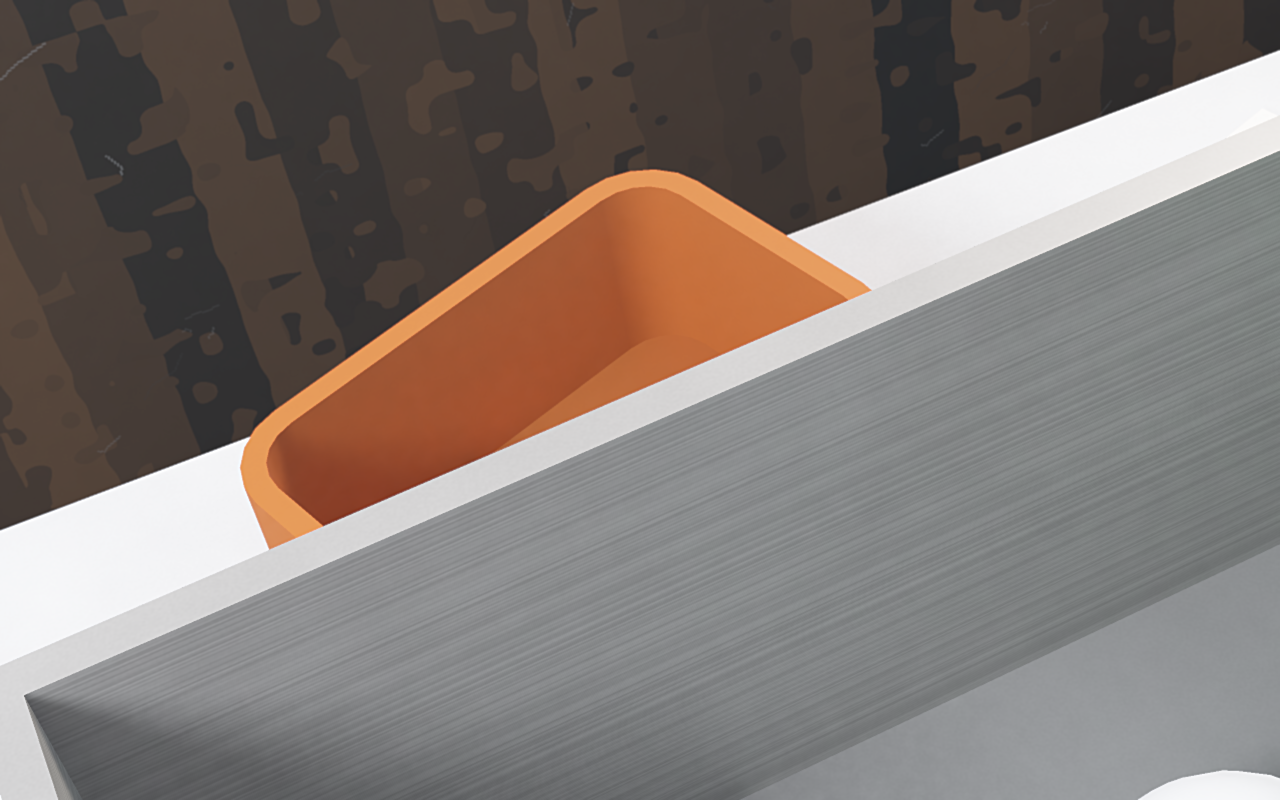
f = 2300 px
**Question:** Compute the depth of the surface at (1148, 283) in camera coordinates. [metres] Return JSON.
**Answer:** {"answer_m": 0.422}

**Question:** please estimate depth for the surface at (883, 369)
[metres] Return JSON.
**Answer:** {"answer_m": 0.406}

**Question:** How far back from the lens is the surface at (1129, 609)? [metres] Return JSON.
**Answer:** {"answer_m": 0.491}

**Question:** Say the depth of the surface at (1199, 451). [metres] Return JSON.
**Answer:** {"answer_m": 0.464}

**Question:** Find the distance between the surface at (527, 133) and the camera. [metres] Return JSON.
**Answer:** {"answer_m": 0.814}

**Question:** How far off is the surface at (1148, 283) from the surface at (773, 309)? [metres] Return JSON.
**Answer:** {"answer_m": 0.123}

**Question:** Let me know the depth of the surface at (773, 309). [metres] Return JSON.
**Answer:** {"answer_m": 0.529}

